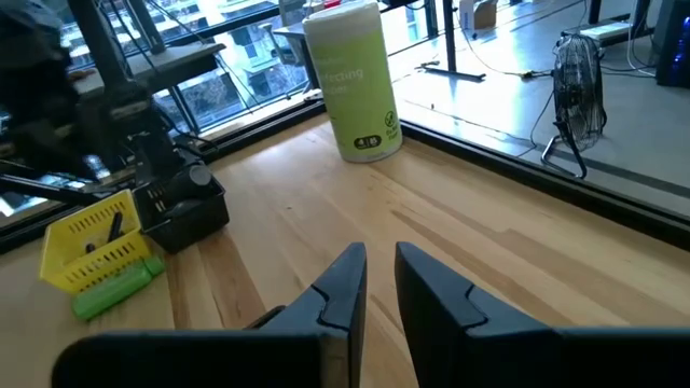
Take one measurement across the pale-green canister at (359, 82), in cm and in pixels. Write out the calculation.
Real size ≈ 9.7 cm
Edges: (322, 91), (389, 75)
Apparent size = √((389 − 322)² + (91 − 75)²) = 69 px
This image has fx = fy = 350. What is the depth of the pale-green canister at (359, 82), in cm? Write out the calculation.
Distance = focal length × real size ÷ apparent size = 350 × 9.7 ÷ 69 = 49.2 cm
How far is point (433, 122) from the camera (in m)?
2.548
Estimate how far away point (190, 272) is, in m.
0.425
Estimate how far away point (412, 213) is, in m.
0.417
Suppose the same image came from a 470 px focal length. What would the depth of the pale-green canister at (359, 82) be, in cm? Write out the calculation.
Distance = focal length × real size ÷ apparent size = 470 × 9.7 ÷ 69 = 66.1 cm
